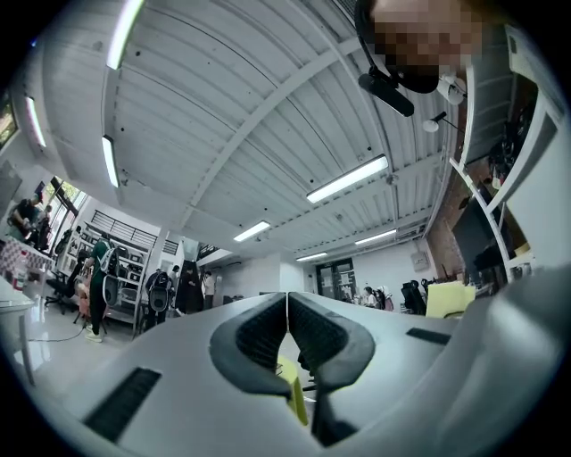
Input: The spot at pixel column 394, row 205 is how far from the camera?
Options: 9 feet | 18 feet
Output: 9 feet
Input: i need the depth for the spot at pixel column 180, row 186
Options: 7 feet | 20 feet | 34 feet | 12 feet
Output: 7 feet
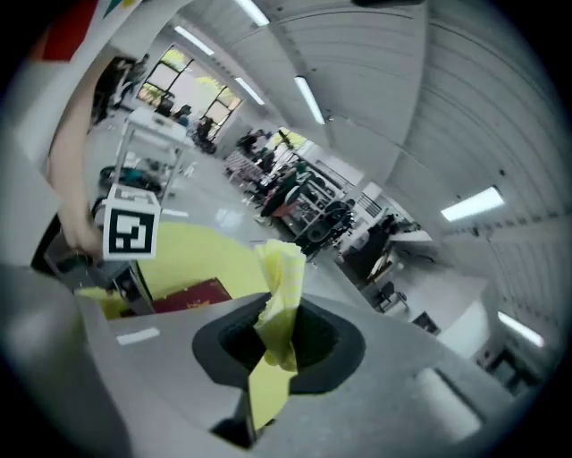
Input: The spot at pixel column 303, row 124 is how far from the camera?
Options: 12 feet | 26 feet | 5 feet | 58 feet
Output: 12 feet
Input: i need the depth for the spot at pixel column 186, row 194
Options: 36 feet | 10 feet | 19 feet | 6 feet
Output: 6 feet
